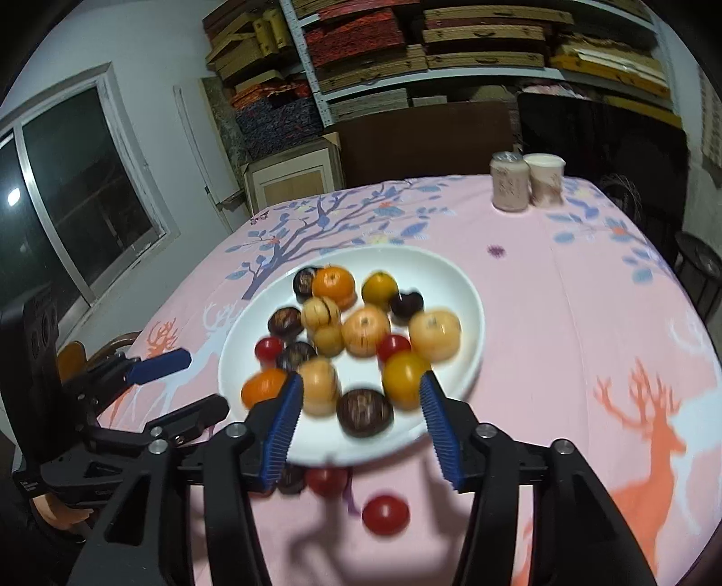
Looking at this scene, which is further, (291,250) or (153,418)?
(291,250)

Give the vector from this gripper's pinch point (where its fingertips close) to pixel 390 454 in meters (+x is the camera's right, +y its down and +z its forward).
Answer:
(0.019, 0.072, 0.055)

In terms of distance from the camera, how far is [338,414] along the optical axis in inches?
7.62

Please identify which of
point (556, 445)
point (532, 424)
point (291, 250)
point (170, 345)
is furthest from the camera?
point (291, 250)

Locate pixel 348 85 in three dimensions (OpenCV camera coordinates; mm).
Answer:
(-71, -1060, 1013)

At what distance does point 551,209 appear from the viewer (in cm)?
37.1

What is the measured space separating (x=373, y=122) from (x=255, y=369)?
4.186 ft

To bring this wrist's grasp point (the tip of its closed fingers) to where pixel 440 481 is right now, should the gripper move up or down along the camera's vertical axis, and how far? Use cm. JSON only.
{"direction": "down", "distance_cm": 8.3}

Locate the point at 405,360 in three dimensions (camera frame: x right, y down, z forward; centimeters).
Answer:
(3.0, 3.8, 19.2)

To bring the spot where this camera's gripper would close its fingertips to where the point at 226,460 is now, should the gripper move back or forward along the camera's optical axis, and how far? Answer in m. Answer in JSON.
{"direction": "back", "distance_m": 0.067}

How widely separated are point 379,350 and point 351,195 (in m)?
0.472

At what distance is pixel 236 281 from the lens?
44.1 centimetres

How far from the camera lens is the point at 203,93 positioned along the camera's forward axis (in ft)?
3.465

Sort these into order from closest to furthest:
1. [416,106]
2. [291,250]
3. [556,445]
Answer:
1. [556,445]
2. [291,250]
3. [416,106]

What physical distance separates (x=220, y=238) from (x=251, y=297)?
1.321m

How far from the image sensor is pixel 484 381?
0.207 metres

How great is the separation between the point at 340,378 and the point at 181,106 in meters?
1.695

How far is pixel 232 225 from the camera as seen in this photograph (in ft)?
4.982

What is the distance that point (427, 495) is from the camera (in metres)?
0.153

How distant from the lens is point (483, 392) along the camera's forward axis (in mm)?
199

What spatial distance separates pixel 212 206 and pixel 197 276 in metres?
1.138

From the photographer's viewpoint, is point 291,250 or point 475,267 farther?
point 291,250

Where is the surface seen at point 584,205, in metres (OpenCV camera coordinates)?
(0.390, -0.179, 0.350)

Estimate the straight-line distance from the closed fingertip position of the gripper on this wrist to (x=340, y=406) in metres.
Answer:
0.076

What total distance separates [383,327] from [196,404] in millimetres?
162

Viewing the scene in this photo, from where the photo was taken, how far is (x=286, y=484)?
6.42 inches

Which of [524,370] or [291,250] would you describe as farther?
[291,250]
